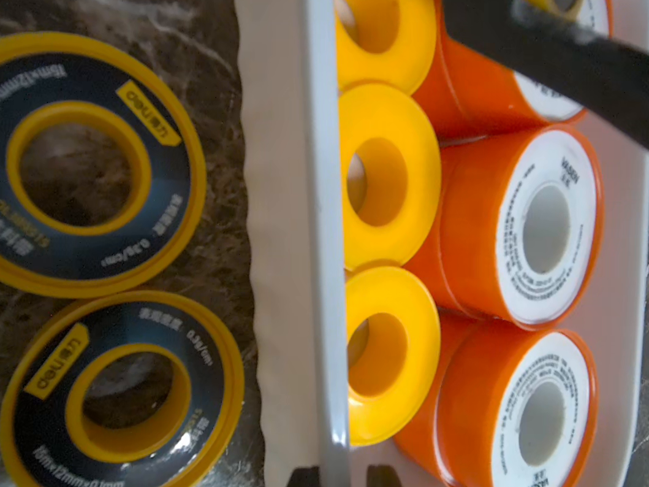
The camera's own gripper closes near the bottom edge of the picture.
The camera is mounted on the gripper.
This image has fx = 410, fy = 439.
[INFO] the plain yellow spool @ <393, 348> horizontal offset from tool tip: right by 0.7 inches
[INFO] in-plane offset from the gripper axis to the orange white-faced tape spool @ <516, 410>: right by 2.5 inches / down by 1.1 inches
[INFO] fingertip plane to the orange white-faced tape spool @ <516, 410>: 1.9 inches
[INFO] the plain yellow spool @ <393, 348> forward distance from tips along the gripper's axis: 2.1 inches
